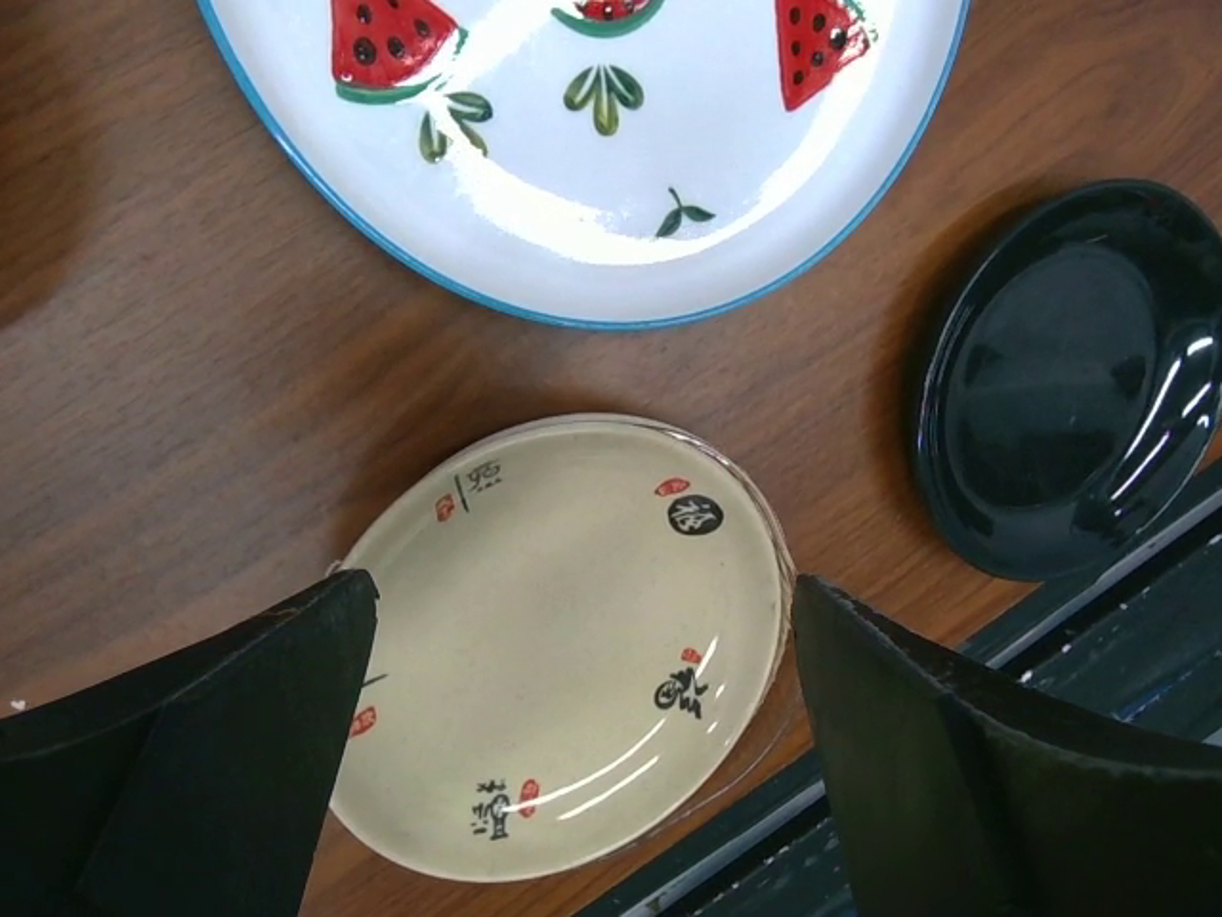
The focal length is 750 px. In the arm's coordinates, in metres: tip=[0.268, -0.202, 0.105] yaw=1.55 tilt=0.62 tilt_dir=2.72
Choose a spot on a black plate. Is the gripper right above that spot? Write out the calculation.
Black plate: pixel (1066, 400)
Where the gripper would land: (526, 486)
Error right in the image: about 0.217 m
Error up in the image: about 0.011 m
Image right, in the arm's axes = (cos(yaw), sin(yaw)) = (cos(1.55), sin(1.55)) = (0.021, 1.000)
Image up, in the arm's axes = (-sin(yaw), cos(yaw)) = (-1.000, 0.021)
Move = error right * image right + error up * image up = 0.217 * (0.021, 1.000) + 0.011 * (-1.000, 0.021) = (-0.006, 0.217) m
New position = tip + move = (0.268, -0.202) + (-0.006, 0.217) = (0.262, 0.015) m
Distance to move = sqrt((-0.006)^2 + 0.217^2) = 0.217 m
Lined up (within 0.02 m)? 0.217 >= 0.02, so no
